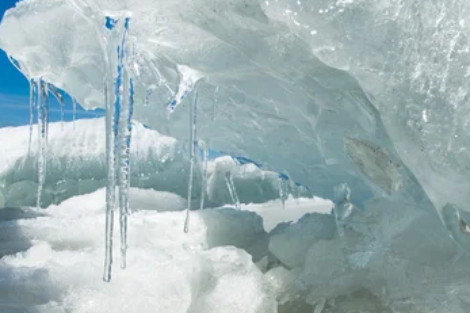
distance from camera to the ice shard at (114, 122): 90 cm
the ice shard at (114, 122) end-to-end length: 30 cm
